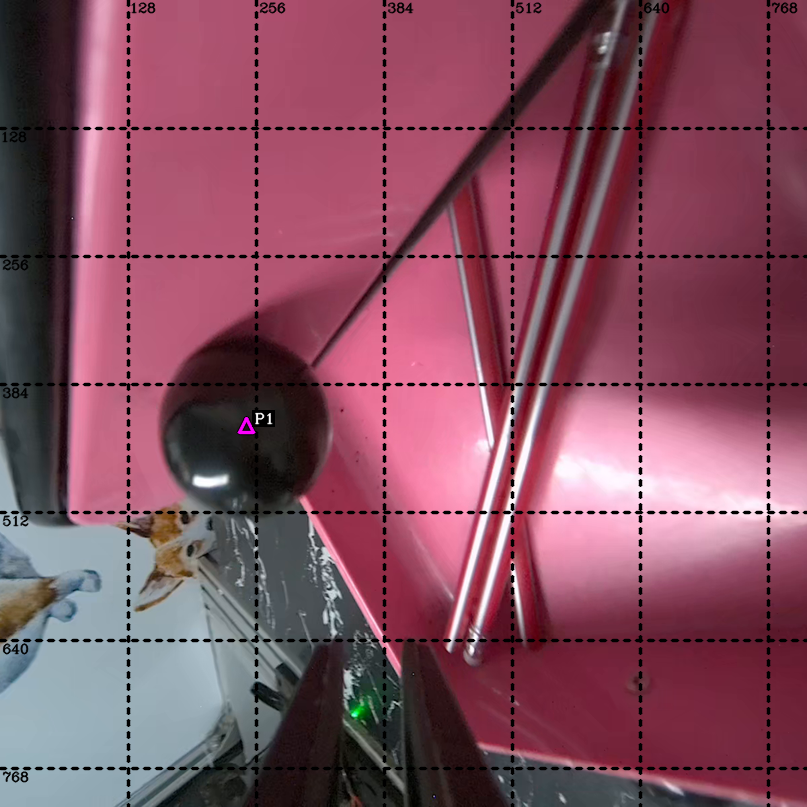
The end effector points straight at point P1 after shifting 2.1 cm to the left and 5.3 cm up.
